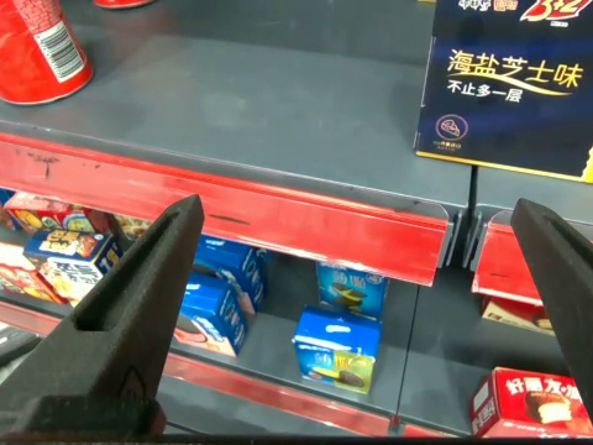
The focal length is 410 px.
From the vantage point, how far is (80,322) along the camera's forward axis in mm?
80

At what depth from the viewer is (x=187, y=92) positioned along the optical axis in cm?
31.0

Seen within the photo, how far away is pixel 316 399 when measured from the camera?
1.862 ft

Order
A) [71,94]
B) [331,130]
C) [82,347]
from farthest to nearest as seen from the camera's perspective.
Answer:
1. [71,94]
2. [331,130]
3. [82,347]

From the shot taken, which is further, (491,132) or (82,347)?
(491,132)

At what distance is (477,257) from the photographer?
8.21 inches

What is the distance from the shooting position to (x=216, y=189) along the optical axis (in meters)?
0.25

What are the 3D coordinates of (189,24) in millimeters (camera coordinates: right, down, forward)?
(-100, -188, 389)

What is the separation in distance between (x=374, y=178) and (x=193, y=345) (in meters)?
0.49

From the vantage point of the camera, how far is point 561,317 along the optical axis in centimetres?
9.2

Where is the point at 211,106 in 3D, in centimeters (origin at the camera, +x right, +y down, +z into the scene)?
(-6.0, -8.3, 29.5)

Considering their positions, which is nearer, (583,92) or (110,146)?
(583,92)

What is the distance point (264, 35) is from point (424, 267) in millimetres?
256

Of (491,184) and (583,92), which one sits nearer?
(583,92)

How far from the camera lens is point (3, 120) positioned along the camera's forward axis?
307 millimetres

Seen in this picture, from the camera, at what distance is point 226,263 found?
539 mm

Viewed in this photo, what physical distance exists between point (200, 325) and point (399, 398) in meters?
0.29

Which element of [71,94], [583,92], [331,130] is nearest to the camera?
[583,92]

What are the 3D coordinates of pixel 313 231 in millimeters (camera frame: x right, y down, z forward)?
(10, 5, 239)

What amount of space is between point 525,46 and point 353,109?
12.3cm

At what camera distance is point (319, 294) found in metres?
0.62

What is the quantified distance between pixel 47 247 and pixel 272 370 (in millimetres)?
353

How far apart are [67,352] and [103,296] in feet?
0.05
